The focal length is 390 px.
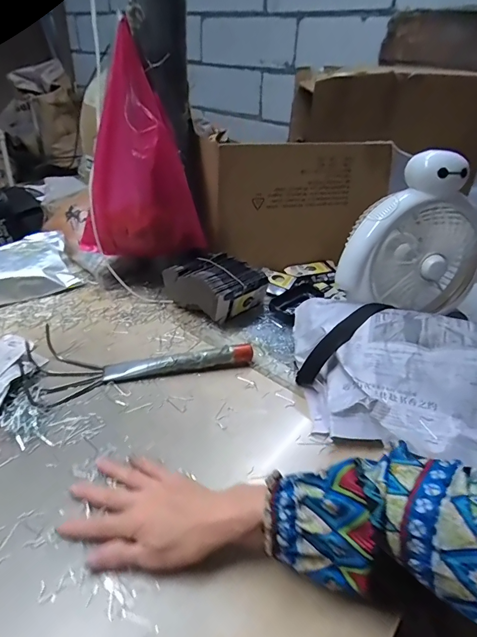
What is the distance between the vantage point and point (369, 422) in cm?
45.6

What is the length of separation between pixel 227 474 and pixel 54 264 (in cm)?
53.8

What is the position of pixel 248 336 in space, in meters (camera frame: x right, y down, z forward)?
(0.017, 0.029, 0.643)

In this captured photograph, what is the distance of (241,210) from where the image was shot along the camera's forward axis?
2.466ft

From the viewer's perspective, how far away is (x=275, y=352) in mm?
600

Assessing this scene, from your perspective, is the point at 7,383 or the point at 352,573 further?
the point at 7,383

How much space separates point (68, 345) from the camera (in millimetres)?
600

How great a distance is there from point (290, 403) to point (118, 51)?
55.5cm

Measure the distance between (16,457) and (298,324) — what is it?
16.38 inches

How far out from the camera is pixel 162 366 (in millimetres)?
551

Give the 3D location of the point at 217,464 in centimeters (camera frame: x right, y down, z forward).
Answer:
(-2.4, 16.4, 44.2)

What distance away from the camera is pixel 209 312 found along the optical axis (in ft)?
2.129

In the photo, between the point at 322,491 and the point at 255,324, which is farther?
the point at 255,324

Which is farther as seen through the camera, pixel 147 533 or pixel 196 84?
pixel 196 84

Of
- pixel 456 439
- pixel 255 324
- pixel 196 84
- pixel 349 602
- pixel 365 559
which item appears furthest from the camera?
pixel 196 84

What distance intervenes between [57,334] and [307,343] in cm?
39.3

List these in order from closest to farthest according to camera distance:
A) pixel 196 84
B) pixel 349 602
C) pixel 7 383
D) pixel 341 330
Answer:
pixel 349 602, pixel 7 383, pixel 341 330, pixel 196 84

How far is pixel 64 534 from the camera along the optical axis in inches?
14.52

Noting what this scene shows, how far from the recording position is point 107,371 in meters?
0.542

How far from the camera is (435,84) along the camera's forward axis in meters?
0.996

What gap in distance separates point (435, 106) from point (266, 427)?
43.56 inches

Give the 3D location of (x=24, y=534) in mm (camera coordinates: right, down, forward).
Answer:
(-200, 202, 368)

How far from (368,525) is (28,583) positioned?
28.9 cm
